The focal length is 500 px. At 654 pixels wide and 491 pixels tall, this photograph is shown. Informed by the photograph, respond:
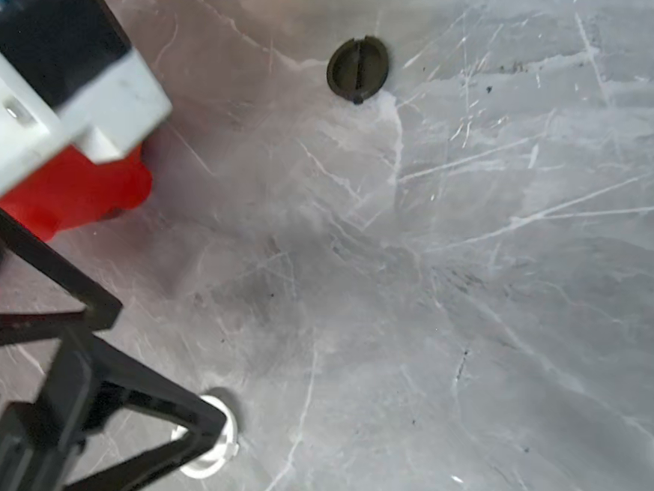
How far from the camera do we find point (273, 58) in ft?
1.05

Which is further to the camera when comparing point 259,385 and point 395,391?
point 259,385

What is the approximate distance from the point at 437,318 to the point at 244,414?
4.17 inches

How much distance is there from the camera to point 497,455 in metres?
0.19

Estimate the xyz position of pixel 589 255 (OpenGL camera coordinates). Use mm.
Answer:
(112, -4, -202)

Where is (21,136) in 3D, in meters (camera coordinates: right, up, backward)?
(-0.083, 0.027, -0.153)

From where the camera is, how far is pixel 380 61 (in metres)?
0.28

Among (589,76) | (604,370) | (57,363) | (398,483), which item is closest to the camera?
(57,363)

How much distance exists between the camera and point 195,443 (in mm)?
188

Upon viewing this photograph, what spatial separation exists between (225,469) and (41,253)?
0.12 metres

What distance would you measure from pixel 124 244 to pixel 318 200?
0.428ft

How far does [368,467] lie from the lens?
0.21 meters

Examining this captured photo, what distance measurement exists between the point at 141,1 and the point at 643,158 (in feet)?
1.15

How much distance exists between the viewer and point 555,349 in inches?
7.72

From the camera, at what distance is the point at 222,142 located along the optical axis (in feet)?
1.03

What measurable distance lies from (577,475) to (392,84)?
0.647ft

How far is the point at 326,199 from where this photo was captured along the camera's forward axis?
0.886 feet

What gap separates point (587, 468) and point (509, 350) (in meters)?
0.05

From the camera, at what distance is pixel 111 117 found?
0.17 m

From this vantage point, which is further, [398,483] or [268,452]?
[268,452]

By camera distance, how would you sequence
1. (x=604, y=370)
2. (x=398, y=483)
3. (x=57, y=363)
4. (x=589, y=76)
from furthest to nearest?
(x=589, y=76) > (x=398, y=483) > (x=604, y=370) > (x=57, y=363)

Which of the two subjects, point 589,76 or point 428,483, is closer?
point 428,483

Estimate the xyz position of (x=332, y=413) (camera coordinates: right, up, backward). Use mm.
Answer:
(3, -73, -231)
